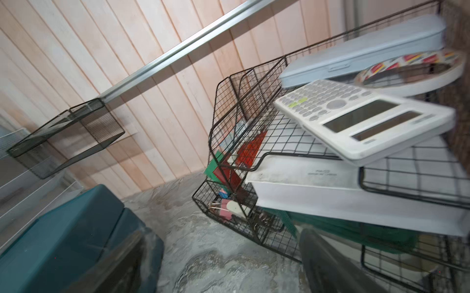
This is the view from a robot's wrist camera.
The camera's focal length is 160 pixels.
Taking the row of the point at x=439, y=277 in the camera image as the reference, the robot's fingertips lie above it.
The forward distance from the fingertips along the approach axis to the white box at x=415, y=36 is 17.4 cm.
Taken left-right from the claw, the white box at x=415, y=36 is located 23.0 cm right.
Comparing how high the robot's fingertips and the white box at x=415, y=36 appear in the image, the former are lower.
